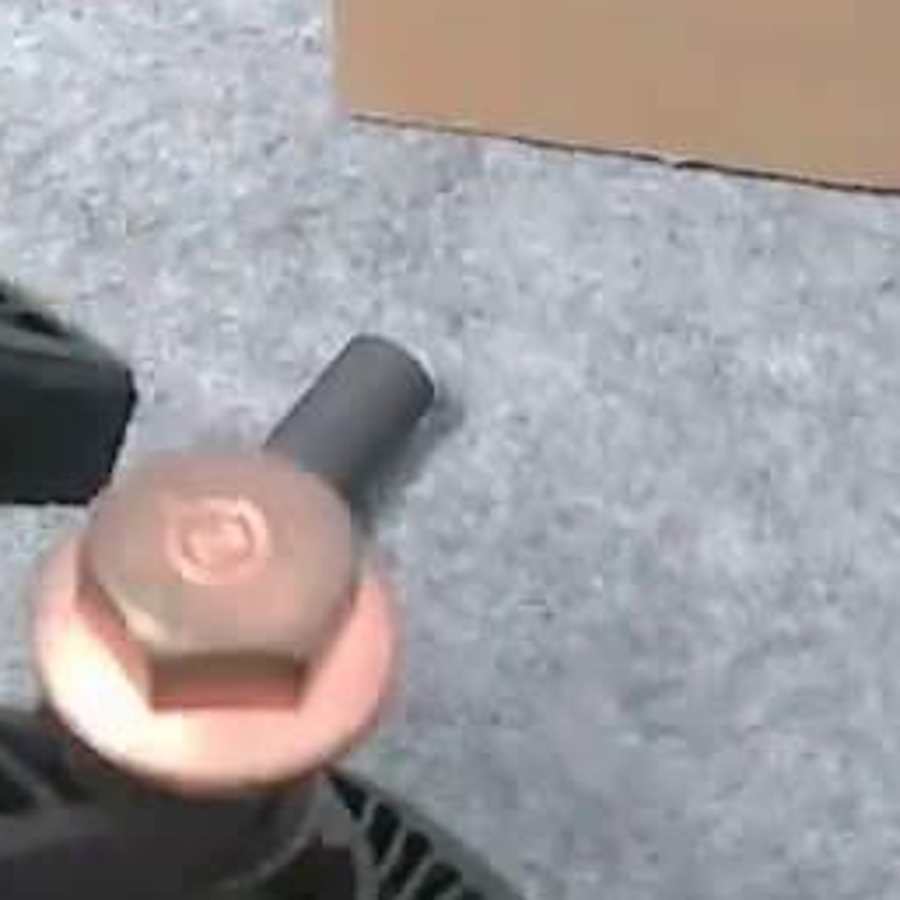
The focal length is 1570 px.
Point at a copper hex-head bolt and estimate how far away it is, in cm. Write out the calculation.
Pixel: (211, 632)
Edge pixels: (37, 649), (386, 595)
Size in pixels = √((386 - 37)² + (649 - 595)²) = 353 px
True size ≈ 1.9 cm
Distance = focal length × true size / size in pixels = 1570 × 1.9 / 353 = 8.5 cm
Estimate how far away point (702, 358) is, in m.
0.279
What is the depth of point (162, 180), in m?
0.307
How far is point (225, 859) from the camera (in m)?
0.103
